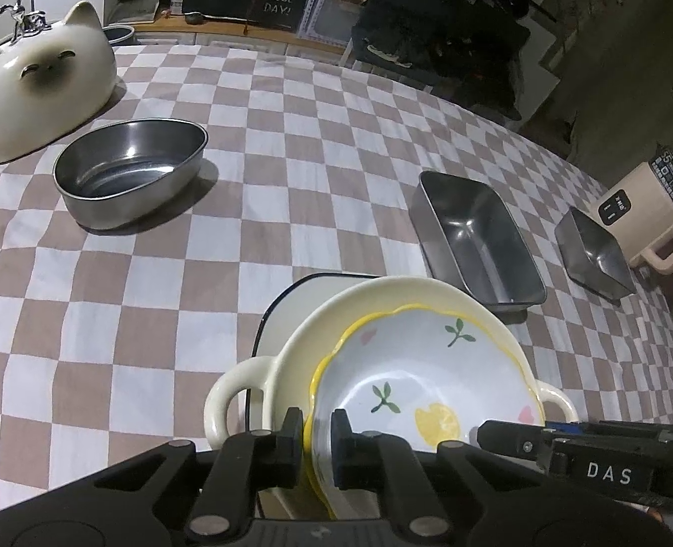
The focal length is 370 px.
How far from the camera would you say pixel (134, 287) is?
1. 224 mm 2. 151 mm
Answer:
1
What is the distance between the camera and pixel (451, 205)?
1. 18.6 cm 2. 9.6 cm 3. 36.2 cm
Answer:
3
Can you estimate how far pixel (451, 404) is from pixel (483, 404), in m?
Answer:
0.022 m.
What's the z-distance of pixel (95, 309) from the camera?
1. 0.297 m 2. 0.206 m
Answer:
2
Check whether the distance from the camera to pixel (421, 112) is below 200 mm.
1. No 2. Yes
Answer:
1
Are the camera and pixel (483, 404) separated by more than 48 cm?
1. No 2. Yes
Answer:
1
